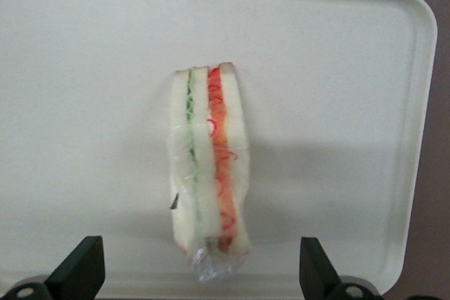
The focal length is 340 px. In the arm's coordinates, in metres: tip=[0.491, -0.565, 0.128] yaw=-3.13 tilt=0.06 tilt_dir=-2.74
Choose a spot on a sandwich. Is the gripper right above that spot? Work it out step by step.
Sandwich: at (209, 166)
Where the gripper would land: (205, 198)
Offset right in the picture ≈ 0.003 m
Offset up in the picture ≈ 0.020 m
Picture right, in the arm's axes = (cos(yaw), sin(yaw)) = (cos(-3.13), sin(-3.13)) = (-1.000, -0.012)
Picture up, in the arm's axes = (-sin(yaw), cos(yaw)) = (0.012, -1.000)
Move = offset right × picture right + offset up × picture up = 0.003 × (-1.000, -0.012) + 0.020 × (0.012, -1.000) = (-0.003, -0.020) m
New position = tip + move = (0.491, -0.565) + (-0.003, -0.020) = (0.488, -0.585) m
Distance to move = √((-0.003)² + (-0.020)²) = 0.02022 m
Lined up (within 0.02 m)? 0.02022 ≥ 0.02, so no
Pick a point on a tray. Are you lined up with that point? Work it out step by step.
Tray: at (54, 95)
Where the gripper would land: (205, 198)
Offset right in the picture ≈ -0.118 m
Offset up in the picture ≈ 0.069 m
Picture right, in the arm's axes = (cos(yaw), sin(yaw)) = (cos(-3.13), sin(-3.13)) = (-1.000, -0.012)
Picture up, in the arm's axes = (-sin(yaw), cos(yaw)) = (0.012, -1.000)
Move = offset right × picture right + offset up × picture up = -0.118 × (-1.000, -0.012) + 0.069 × (0.012, -1.000) = (0.119, -0.068) m
New position = tip + move = (0.491, -0.565) + (0.119, -0.068) = (0.610, -0.633) m
Distance to move = √(0.119² + (-0.068)²) = 0.137 m
Lined up (within 0.02 m)? 0.137 ≥ 0.02, so no
